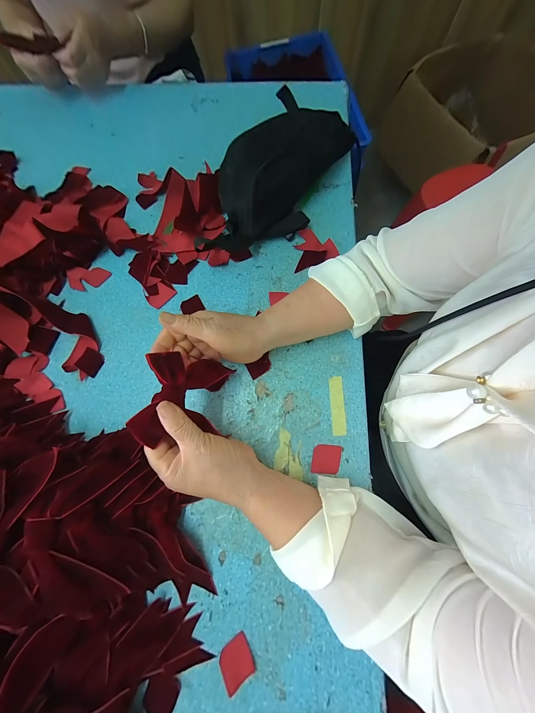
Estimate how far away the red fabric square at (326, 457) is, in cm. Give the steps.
Edge pixels: (311, 459), (341, 459)
Real size ~ 3.6 cm
Size in the image = 341 - 311 = 30 px
Focal length ~ 240 px
Depth = focal length * real size / size in the image = 240 * 3.6 / 30 = 28.8 cm
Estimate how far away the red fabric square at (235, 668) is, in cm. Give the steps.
Edge pixels: (241, 631), (230, 697)
Real size ~ 6.8 cm
Size in the image = sqrt((241 - 230)**2 + (697 - 631)**2) = 67 px
Depth = focal length * real size / size in the image = 240 * 6.8 / 67 = 24.4 cm
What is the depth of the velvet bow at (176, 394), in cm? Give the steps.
Edge pixels: (178, 351), (153, 448)
Real size ~ 11.5 cm
Size in the image = sqrt((178 - 153)**2 + (448 - 351)**2) = 100 px
Depth = focal length * real size / size in the image = 240 * 11.5 / 100 = 27.6 cm
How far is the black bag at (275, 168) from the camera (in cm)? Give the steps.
Edge pixels: (290, 91), (197, 250)
Real size ~ 31.0 cm
Size in the image = sqrt((290 - 197)**2 + (250 - 91)**2) = 184 px
Depth = focal length * real size / size in the image = 240 * 31.0 / 184 = 40.4 cm
